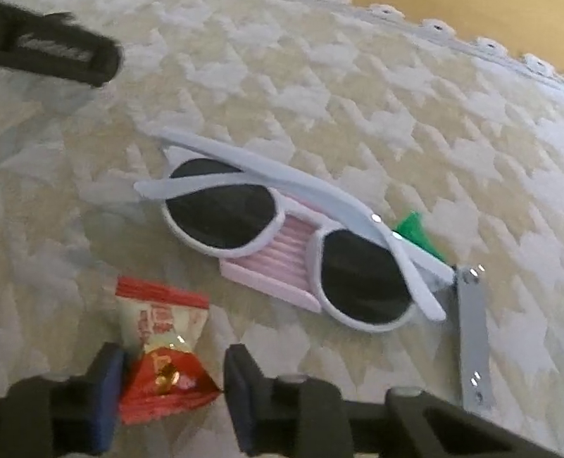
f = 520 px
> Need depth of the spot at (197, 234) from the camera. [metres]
0.185 m
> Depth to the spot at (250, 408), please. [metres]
0.100 m
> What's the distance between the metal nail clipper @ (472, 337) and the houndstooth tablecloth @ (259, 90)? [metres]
0.155 m
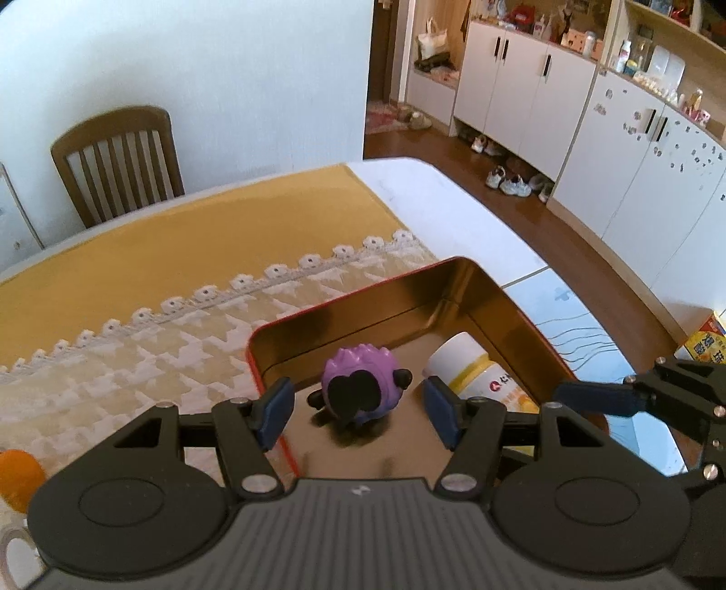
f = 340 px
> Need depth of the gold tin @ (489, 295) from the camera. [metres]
0.249 m
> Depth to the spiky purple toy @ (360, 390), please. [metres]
0.191 m
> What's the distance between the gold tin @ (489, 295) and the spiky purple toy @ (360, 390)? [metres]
0.128 m
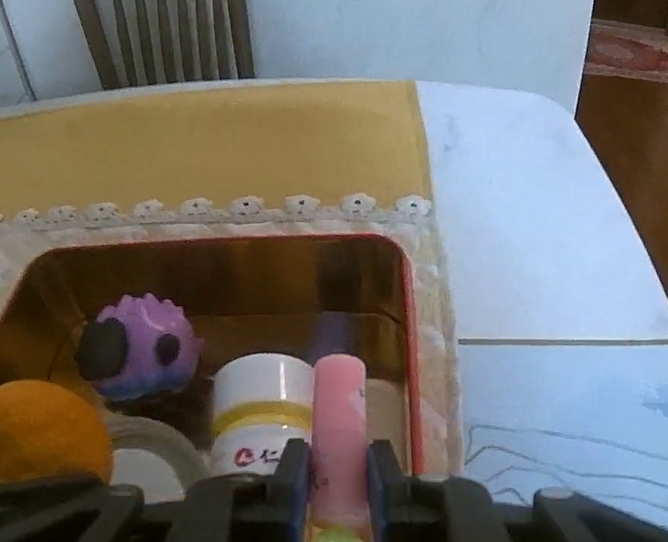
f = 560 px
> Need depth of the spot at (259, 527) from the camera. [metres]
0.089 m
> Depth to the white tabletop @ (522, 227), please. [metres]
0.338 m
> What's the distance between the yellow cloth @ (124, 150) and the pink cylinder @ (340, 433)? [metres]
0.362 m
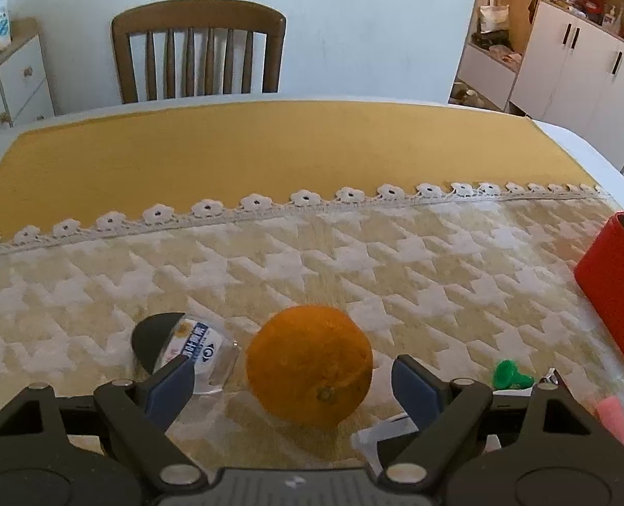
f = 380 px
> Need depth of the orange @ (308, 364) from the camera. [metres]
0.141 m
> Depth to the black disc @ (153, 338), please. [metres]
0.171 m
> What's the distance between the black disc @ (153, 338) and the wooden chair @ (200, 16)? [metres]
0.878 m
